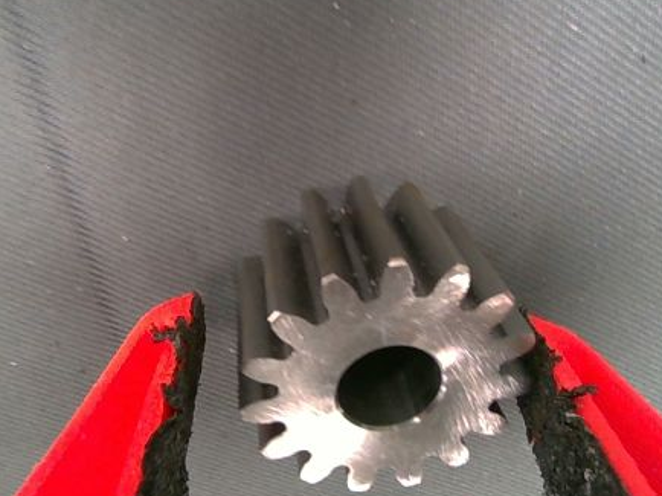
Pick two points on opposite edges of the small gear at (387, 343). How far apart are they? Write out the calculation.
Actual span: about 4.5 cm
Opposite edges: (361, 490), (416, 191)
Apparent span = sqrt((416 - 361)^2 + (490 - 191)^2) = 304 px
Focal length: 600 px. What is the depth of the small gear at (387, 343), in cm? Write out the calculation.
Distance from the camera = focal length * actual span / apparent span = 600 * 4.5 / 304 = 8.9 cm
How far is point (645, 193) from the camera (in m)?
0.106
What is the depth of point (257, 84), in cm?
8.9
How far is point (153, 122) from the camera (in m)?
0.089
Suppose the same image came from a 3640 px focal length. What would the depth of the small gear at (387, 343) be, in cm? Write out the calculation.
Distance from the camera = focal length * actual span / apparent span = 3640 * 4.5 / 304 = 53.9 cm
